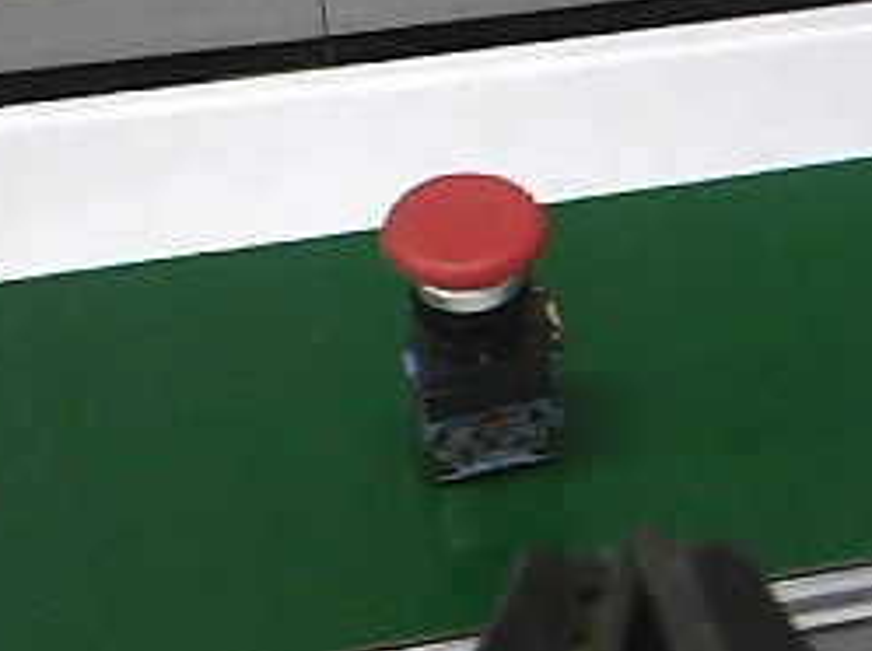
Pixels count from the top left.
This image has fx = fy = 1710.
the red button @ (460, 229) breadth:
3.8 centimeters.
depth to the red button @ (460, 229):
40.5 centimeters.
